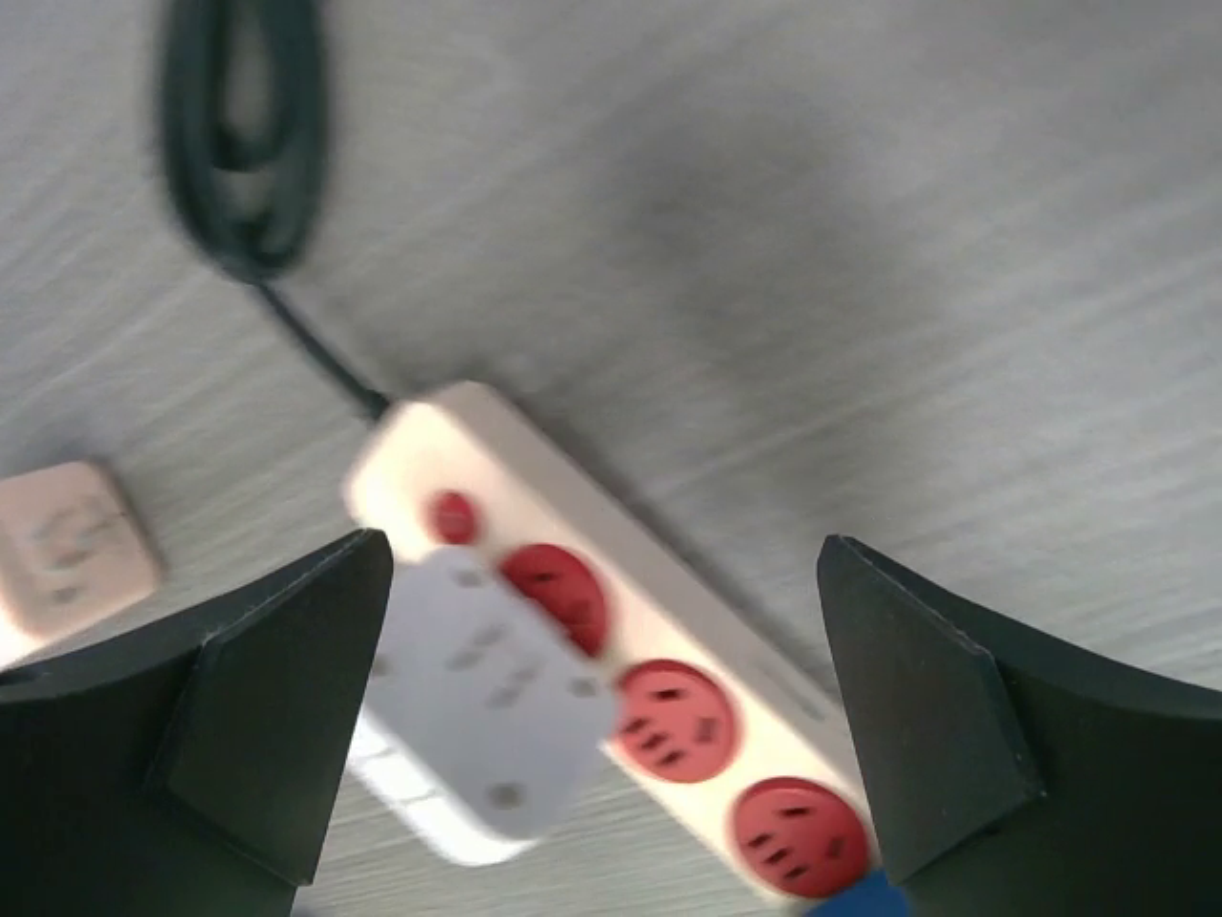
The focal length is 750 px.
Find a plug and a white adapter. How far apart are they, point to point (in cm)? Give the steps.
Plug: at (79, 562), depth ≈ 25.8 cm
White adapter: at (485, 715), depth ≈ 16.7 cm
Difference across the image ≈ 15.9 cm
Depth difference = 25.8 - 16.7 = 9.1 cm
Distance = √(difference across the image² + depth difference²) = √(15.9² + 9.1²) = 18.3 cm
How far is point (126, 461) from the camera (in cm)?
28.0
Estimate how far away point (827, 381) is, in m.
0.194
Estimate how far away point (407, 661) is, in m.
0.166
